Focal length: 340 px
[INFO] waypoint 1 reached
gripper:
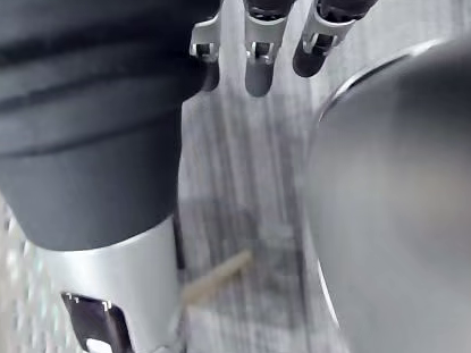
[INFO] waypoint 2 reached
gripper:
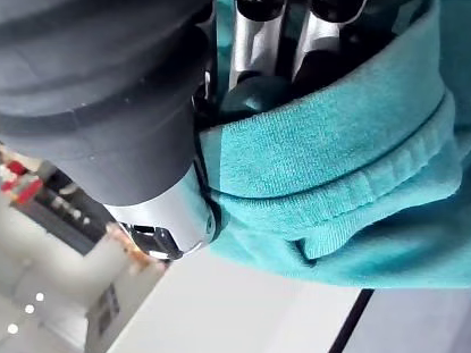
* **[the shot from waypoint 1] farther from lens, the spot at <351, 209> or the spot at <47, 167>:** spot at <351, 209>
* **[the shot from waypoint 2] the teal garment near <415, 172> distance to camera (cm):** 8.5
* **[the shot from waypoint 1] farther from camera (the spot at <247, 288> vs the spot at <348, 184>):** spot at <247, 288>
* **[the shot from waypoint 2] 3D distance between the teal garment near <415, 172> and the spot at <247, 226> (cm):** 4.2
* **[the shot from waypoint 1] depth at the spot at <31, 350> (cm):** 21.3
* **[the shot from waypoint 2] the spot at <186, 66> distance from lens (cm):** 6.0
